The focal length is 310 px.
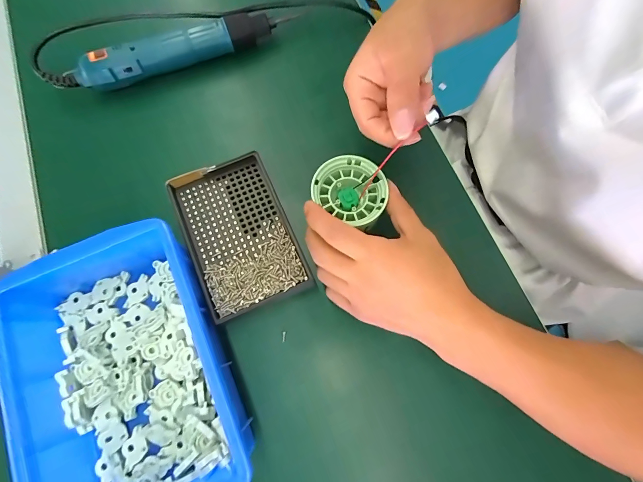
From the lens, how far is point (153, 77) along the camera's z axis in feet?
1.114

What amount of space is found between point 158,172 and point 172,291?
7.82 inches

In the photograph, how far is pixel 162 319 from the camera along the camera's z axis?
0.258 m

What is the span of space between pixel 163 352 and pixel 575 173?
0.357 m

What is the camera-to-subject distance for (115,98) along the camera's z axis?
343mm

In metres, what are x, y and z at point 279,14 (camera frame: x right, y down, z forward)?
(-0.046, -0.251, 0.346)

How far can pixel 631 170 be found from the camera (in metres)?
0.206

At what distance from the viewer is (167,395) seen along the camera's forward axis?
251mm

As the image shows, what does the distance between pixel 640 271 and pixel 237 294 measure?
311mm

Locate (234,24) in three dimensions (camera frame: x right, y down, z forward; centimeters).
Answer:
(-9.4, -23.3, 33.6)

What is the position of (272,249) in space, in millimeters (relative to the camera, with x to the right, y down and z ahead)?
(-43, 8, 278)

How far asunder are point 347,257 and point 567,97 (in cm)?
20.4

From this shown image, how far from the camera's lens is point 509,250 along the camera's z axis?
381 millimetres

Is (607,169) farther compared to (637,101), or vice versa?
(607,169)

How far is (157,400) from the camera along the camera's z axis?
24.9 cm

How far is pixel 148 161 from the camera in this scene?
38.7 centimetres

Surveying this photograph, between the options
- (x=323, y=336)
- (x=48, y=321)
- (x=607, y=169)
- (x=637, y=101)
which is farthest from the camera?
(x=323, y=336)

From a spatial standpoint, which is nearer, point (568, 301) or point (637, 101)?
point (637, 101)

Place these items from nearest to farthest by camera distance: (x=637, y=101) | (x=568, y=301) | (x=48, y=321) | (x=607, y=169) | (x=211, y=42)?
1. (x=637, y=101)
2. (x=607, y=169)
3. (x=48, y=321)
4. (x=211, y=42)
5. (x=568, y=301)

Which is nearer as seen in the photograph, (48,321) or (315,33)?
(48,321)

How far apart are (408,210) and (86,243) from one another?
0.826 ft

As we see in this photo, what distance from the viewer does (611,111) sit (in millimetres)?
209

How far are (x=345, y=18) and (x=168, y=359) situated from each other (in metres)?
0.397
